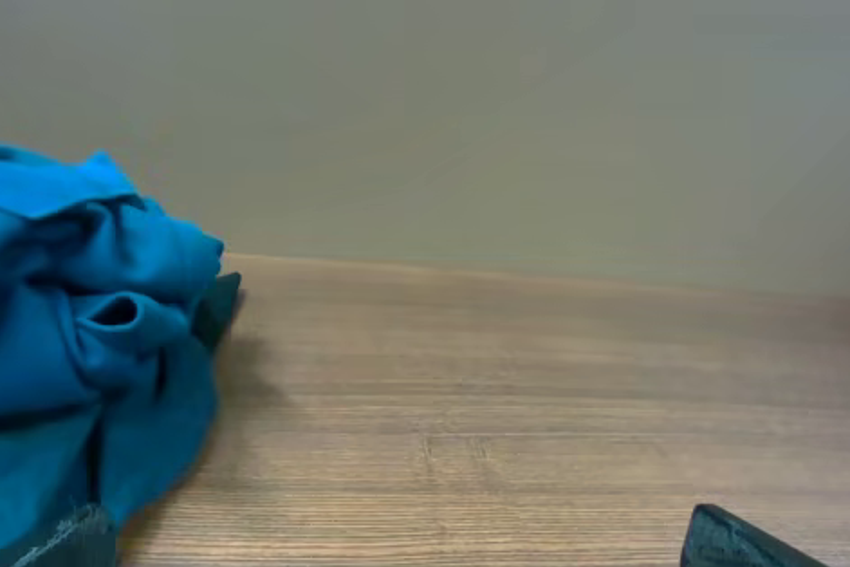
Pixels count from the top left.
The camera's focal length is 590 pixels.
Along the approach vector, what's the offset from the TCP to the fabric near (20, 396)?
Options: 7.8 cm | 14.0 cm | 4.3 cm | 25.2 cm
14.0 cm
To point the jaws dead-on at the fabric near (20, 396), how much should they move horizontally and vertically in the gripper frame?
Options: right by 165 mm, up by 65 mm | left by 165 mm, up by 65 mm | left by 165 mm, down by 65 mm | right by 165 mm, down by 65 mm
left by 165 mm, down by 65 mm
